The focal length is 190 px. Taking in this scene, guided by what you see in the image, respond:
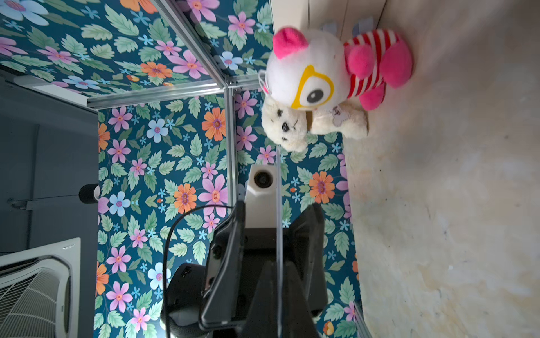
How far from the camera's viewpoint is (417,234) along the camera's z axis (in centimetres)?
24.0

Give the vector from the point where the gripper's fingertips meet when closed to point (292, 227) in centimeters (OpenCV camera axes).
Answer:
(1.0, -0.6, 5.1)

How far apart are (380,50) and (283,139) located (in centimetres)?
21.4

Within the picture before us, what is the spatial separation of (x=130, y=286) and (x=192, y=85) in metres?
0.759

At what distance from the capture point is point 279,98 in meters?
0.247

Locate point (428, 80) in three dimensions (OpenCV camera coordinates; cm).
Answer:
(15.7, -8.2, 19.7)

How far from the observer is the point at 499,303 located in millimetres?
145

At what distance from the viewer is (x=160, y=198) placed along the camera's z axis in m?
0.738

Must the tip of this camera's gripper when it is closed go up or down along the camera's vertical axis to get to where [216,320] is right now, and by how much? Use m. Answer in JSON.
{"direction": "down", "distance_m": 0.039}

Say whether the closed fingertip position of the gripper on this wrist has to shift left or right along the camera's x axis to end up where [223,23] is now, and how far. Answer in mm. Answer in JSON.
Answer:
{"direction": "left", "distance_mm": 141}

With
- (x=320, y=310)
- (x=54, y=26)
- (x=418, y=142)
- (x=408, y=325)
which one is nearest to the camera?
(x=320, y=310)

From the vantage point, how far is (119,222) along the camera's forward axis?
29.67 inches

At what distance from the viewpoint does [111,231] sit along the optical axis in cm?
75.5

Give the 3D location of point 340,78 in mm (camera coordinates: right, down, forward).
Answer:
(76, -98, 230)

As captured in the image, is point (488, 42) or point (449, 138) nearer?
point (488, 42)

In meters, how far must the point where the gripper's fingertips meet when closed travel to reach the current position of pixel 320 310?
0.048

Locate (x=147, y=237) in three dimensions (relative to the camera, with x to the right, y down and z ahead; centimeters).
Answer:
(-50.9, 26.4, 73.1)

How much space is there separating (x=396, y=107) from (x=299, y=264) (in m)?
0.243

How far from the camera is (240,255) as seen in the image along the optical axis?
131 millimetres

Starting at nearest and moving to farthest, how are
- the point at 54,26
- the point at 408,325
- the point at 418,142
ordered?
the point at 418,142
the point at 408,325
the point at 54,26

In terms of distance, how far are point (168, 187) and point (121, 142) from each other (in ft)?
0.921

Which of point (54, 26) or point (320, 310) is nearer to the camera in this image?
point (320, 310)

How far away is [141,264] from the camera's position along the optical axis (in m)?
0.724

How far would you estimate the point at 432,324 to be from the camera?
225 millimetres

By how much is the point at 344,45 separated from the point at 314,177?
47.8 cm

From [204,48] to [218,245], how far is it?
0.570 metres
